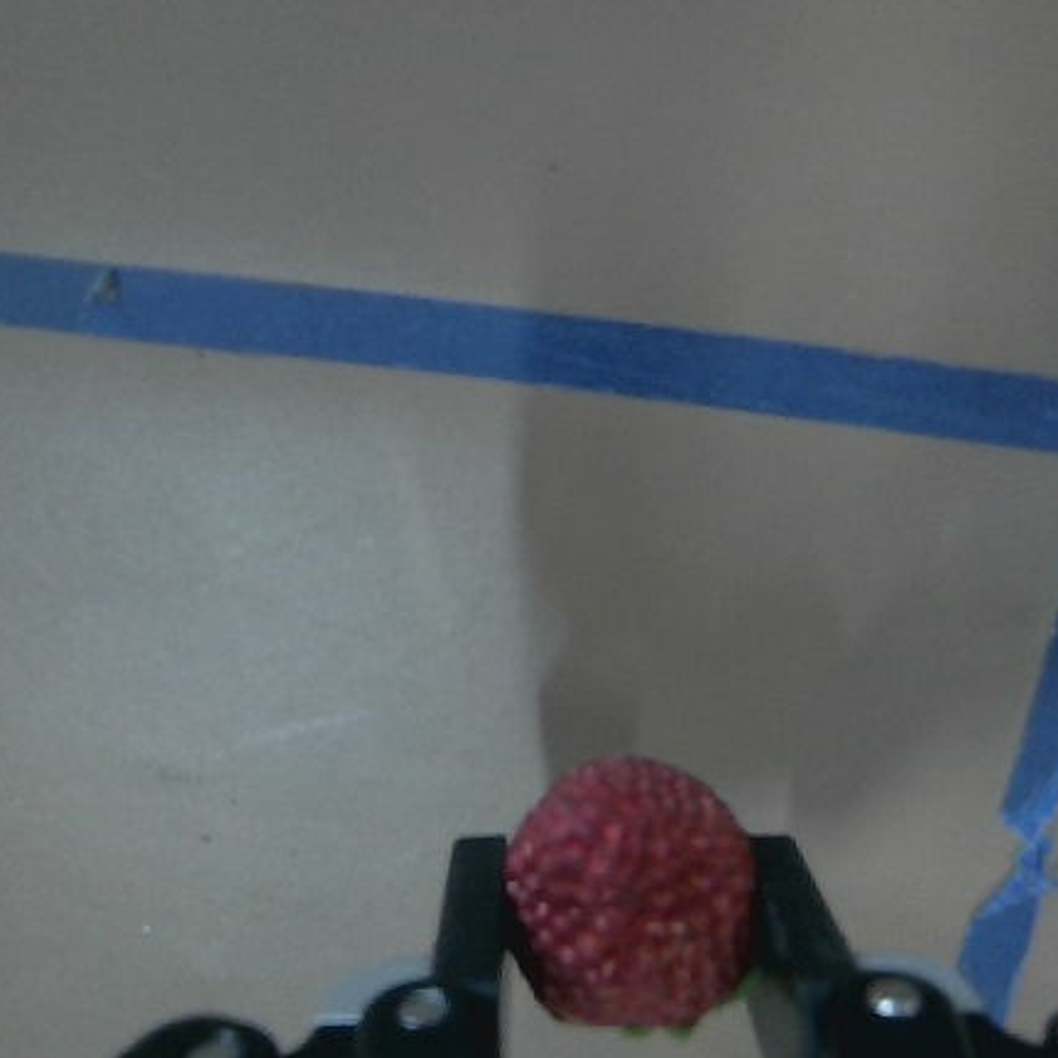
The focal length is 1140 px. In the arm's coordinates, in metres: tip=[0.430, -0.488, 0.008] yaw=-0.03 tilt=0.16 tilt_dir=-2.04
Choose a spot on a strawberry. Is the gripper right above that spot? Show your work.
Strawberry: pixel (628, 868)
Going straight down, the gripper lands at: (623, 907)
Error right in the picture ~ 0.000 m
Error up in the picture ~ 0.019 m
Picture right, in the arm's axes = (cos(yaw), sin(yaw)) = (cos(-0.03), sin(-0.03)) = (1.000, -0.030)
Picture up, in the arm's axes = (-sin(yaw), cos(yaw)) = (0.030, 1.000)
Move = error right * picture right + error up * picture up = 0.000 * (1.000, -0.030) + 0.019 * (0.030, 1.000) = (0.001, 0.019) m
New position = tip + move = (0.430, -0.488) + (0.001, 0.019) = (0.431, -0.469) m
Distance to move = sqrt(0.001**2 + 0.019**2) = 0.019 m
Lined up (within 0.02 m)? 0.019 < 0.02, so yes
